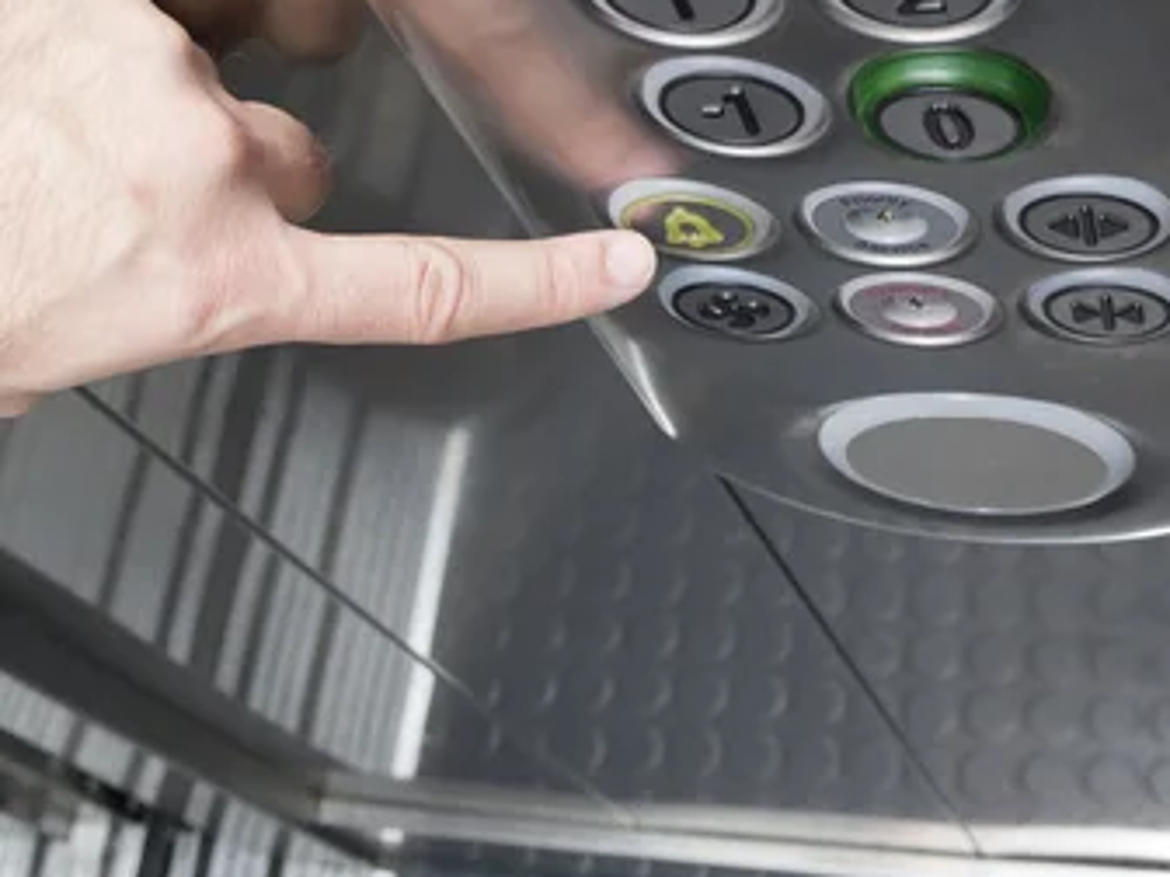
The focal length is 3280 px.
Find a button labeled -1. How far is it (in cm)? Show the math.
Position in the image: (732, 106)
Endpoints: (638, 88), (827, 120)
Apparent size = √((827 − 638)² + (120 − 88)²) = 192 px
Actual size ≈ 3.2 cm
Distance from the camera = focal length × actual size / apparent size = 3280 × 3.2 / 192 = 54.7 cm
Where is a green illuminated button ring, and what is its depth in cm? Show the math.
Position in the image: (948, 102)
Endpoints: (851, 99), (1049, 106)
Apparent size = √((1049 − 851)² + (106 − 99)²) = 198 px
Actual size ≈ 3.2 cm
Distance from the camera = focal length × actual size / apparent size = 3280 × 3.2 / 198 = 53.0 cm
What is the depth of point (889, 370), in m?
0.63
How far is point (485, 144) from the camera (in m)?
0.59
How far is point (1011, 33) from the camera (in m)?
0.52
